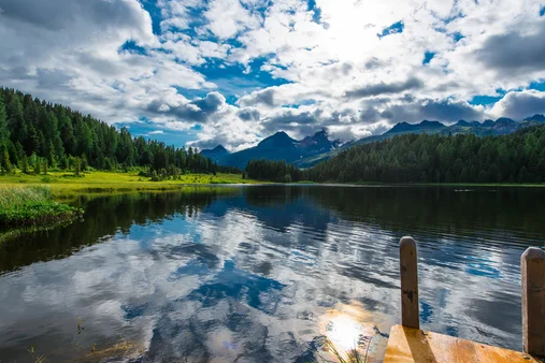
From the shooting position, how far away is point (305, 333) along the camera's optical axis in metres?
11.6

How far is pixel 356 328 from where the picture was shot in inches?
470

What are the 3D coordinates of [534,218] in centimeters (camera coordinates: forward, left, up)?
(4016, -3556, -509)

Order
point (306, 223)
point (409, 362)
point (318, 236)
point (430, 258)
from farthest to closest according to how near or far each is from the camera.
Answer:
point (306, 223) > point (318, 236) > point (430, 258) > point (409, 362)

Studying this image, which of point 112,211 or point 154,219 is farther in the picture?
point 112,211

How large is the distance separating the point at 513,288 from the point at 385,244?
11473 millimetres

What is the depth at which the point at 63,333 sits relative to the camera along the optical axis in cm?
1188

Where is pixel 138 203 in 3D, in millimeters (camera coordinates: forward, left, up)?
(63882, 26632, -4564)

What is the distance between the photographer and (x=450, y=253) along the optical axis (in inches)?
914

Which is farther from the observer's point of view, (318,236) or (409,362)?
(318,236)

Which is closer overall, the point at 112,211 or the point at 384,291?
the point at 384,291

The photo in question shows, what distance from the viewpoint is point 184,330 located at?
1197 centimetres

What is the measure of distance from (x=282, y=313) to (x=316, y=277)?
5.47 m

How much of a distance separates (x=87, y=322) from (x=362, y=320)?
11.1 metres

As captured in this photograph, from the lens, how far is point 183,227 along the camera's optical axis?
122 feet

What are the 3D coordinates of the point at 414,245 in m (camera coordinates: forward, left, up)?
(7.97, -3.74, -1.70)

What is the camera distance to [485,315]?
1283cm

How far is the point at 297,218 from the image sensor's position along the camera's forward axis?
149 ft

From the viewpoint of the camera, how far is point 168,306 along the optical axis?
47.2ft

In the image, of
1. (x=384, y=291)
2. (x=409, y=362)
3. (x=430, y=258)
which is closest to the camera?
(x=409, y=362)

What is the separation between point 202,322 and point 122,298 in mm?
5357

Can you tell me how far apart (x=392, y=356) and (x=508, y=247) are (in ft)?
81.2

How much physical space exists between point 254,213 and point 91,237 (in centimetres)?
2567
